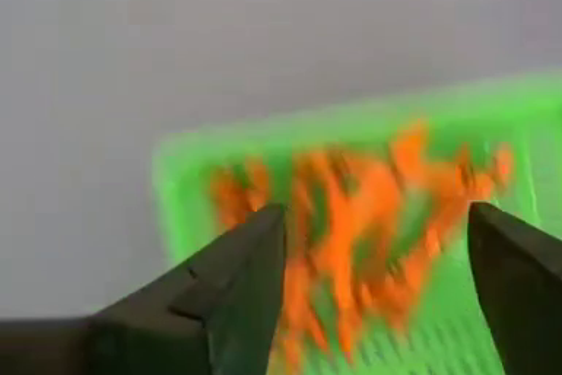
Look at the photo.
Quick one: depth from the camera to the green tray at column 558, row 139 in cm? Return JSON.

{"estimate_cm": 18.1}

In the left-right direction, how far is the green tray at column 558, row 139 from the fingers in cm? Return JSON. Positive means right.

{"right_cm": 7.4}

